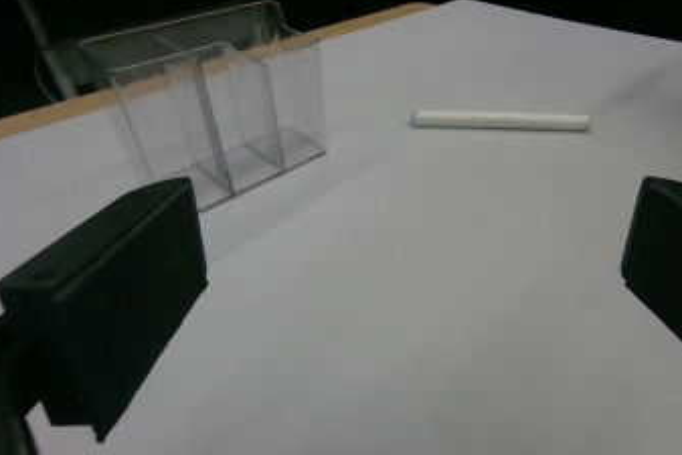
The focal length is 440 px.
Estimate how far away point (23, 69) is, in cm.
149.0
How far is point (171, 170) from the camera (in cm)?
26.6
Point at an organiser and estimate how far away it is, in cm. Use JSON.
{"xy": [211, 77], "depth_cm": 25.4}
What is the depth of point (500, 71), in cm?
47.6
